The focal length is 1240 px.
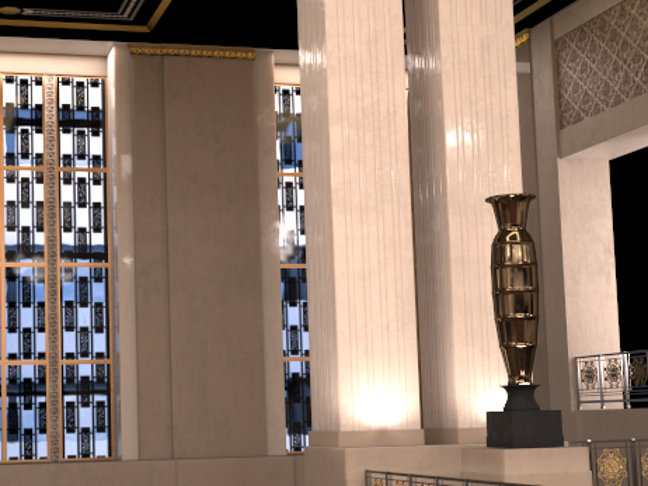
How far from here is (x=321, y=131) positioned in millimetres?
10529

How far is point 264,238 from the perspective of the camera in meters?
17.2

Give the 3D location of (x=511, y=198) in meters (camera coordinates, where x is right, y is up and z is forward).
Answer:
(1.35, 0.32, 9.26)

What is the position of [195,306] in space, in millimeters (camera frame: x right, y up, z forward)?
(-1738, -865, 16637)

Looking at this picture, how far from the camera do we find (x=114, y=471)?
15.6 meters

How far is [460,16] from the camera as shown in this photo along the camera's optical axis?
430 inches

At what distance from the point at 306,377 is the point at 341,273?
303 inches

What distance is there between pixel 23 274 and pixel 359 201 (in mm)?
7619

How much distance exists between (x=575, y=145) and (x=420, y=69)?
559 centimetres

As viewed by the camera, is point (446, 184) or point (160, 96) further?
point (160, 96)

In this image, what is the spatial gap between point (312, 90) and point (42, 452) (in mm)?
7810

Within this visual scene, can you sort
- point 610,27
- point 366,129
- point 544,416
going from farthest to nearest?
point 610,27 > point 366,129 > point 544,416

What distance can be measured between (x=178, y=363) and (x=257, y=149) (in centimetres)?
318

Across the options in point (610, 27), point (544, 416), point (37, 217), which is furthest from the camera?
point (37, 217)

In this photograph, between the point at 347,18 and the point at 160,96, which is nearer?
the point at 347,18

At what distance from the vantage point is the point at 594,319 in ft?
53.9

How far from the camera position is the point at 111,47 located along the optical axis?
17.0 metres

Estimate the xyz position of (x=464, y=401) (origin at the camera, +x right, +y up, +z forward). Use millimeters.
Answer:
(1156, -1315, 10424)

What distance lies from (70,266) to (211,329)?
2.14 metres

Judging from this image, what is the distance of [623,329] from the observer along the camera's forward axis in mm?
19607

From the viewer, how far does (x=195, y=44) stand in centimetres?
1708

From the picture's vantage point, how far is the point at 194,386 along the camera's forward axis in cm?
1647

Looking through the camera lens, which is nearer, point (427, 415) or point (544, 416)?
point (544, 416)
